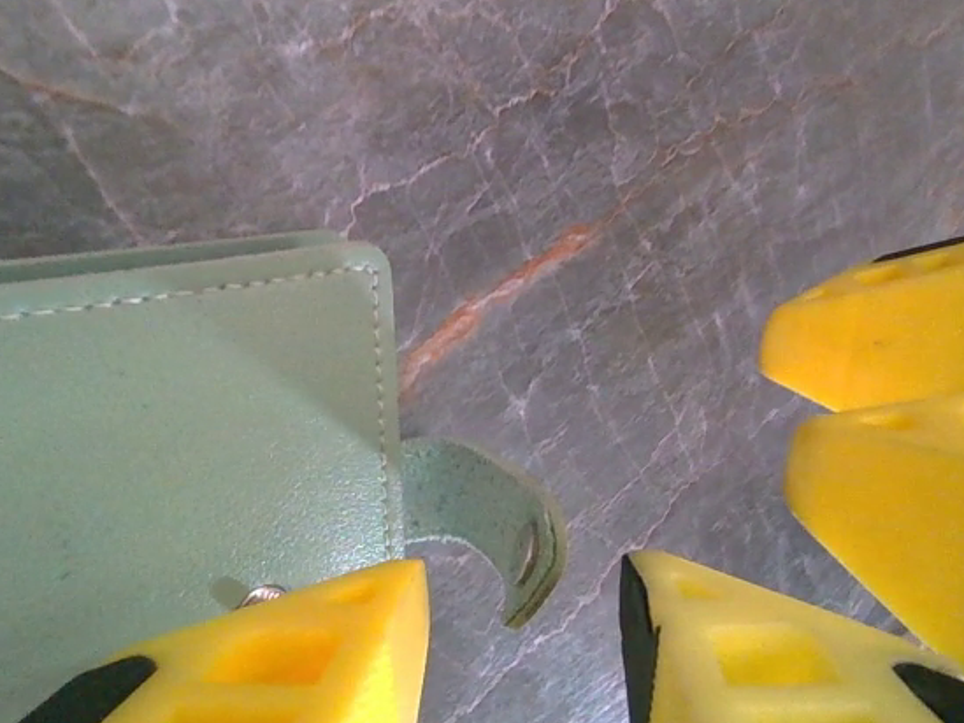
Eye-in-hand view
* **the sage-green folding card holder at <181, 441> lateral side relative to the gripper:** left
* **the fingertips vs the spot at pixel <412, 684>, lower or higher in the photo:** higher
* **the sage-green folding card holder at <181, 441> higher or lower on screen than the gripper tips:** higher
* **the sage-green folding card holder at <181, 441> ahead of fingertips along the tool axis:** 0.007 meters
